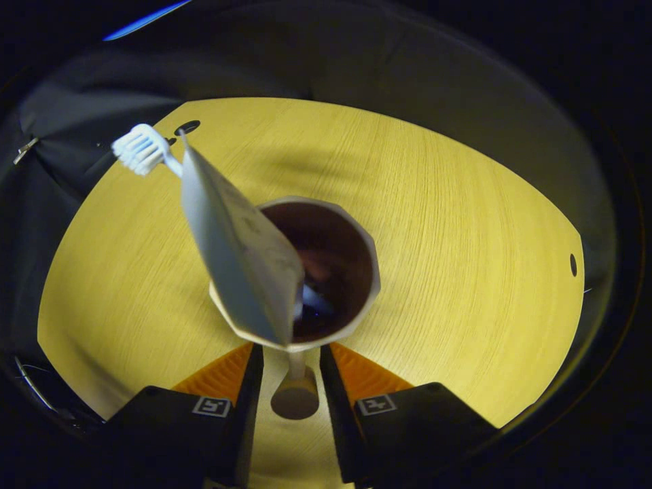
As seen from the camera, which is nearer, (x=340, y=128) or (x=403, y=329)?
(x=403, y=329)

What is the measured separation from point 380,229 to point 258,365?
0.18 m

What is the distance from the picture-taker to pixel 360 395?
2.91 inches

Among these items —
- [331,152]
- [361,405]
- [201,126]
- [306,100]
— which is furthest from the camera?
[306,100]

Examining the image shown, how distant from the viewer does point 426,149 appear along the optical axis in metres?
0.28

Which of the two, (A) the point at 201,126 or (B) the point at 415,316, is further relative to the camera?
(A) the point at 201,126

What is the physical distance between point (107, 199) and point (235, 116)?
0.28m

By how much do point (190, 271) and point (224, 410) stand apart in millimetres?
176

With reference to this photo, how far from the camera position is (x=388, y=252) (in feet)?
0.69

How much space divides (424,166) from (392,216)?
0.378ft

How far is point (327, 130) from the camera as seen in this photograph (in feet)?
0.93

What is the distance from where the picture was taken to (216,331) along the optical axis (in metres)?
0.17

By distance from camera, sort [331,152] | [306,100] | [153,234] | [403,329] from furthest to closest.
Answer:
[306,100] → [331,152] → [153,234] → [403,329]

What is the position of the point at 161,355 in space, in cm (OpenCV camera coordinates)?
(-16.0, 13.0, 14.6)

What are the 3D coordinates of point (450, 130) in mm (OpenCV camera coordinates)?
(220, -213, 273)

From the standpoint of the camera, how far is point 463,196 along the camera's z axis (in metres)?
0.25

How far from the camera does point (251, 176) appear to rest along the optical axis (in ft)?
0.79

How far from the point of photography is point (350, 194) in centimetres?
23.5

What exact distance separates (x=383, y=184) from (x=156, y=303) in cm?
29.6

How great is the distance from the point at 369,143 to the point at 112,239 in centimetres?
39.5

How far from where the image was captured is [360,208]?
0.749 ft

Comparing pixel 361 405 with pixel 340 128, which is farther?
pixel 340 128

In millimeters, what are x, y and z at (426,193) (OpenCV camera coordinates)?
(127, -70, 244)
